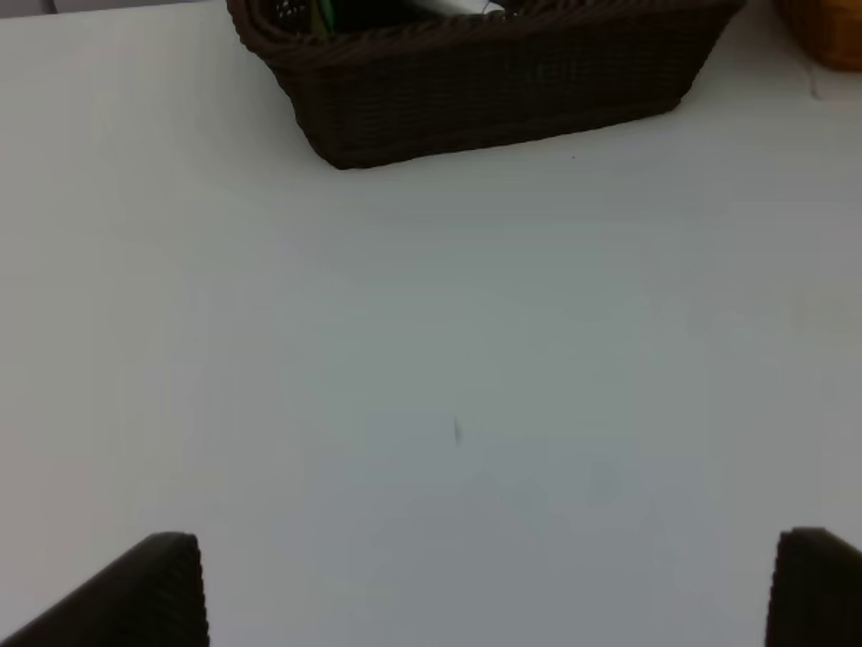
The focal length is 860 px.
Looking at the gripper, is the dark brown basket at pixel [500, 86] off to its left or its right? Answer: right
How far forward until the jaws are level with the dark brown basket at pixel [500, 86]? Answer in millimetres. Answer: 409
